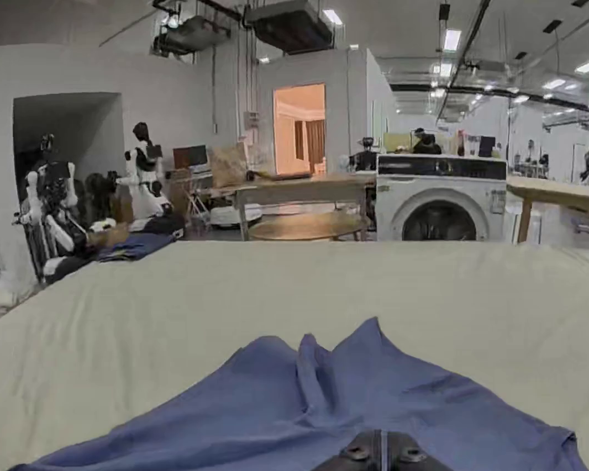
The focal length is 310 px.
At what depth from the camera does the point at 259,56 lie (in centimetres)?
626.2

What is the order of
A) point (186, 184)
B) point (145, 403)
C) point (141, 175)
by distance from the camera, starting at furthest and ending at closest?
1. point (186, 184)
2. point (141, 175)
3. point (145, 403)

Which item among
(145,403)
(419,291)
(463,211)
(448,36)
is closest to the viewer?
(145,403)

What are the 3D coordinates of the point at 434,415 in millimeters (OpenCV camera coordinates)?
(137, 184, 261)

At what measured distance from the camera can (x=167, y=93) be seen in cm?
531.9

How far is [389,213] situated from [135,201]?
4.622 meters

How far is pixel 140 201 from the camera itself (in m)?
4.008

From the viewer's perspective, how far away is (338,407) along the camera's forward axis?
0.306 m

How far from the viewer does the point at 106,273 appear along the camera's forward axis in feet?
3.158

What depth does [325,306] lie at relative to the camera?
1.887ft

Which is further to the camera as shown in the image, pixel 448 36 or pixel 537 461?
pixel 448 36

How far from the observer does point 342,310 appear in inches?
21.69

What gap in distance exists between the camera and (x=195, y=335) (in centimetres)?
52.4

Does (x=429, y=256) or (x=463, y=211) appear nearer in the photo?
(x=429, y=256)

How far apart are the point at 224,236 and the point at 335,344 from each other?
141.31 inches

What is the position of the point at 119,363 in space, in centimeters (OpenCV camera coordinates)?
(-31.0, 19.1, 46.1)

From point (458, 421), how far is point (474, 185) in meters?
1.202

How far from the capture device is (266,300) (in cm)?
63.1

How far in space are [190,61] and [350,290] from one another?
22.925 ft

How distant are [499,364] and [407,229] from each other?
1.104 m

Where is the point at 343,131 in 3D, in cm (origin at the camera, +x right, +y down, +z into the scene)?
(89.9, -212.3, 615.7)

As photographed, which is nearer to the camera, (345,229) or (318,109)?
(345,229)

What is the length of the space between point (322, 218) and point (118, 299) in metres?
1.528
